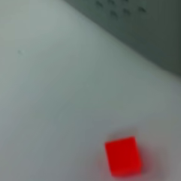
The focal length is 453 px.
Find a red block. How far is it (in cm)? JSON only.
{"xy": [123, 155], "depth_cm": 22.7}
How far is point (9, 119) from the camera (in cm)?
26.4
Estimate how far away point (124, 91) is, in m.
0.258
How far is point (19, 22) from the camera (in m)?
0.296
